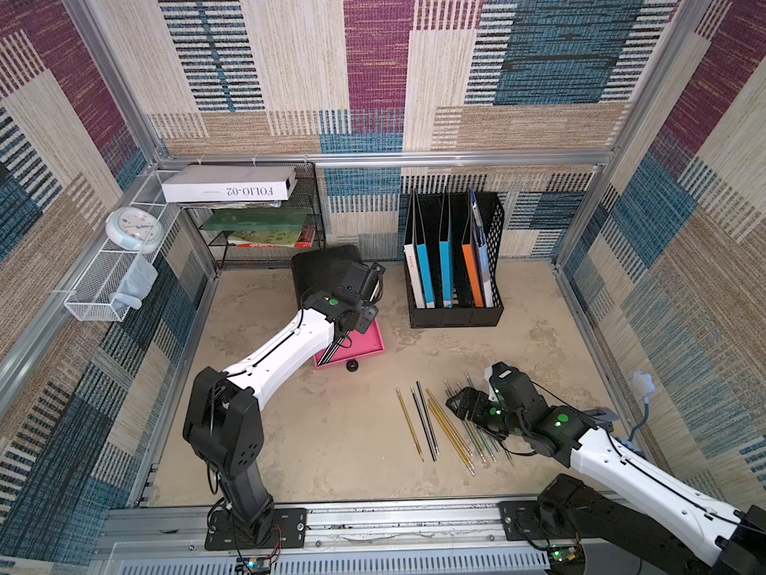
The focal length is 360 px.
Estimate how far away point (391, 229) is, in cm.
117.3
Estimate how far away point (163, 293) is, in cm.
99.1
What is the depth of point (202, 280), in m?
1.233
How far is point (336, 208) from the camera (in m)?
1.108
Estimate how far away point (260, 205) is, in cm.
83.0
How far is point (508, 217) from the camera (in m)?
1.148
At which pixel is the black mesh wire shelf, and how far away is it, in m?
(234, 235), 1.016 m
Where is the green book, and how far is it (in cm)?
(286, 218), 104.5 cm
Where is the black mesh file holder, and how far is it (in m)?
(490, 204), 1.052 m
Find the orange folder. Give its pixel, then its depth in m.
(467, 249), 0.867 m
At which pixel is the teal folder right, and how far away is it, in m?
(446, 244), 0.842 m
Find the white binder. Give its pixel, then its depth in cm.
(412, 262), 88.2 cm
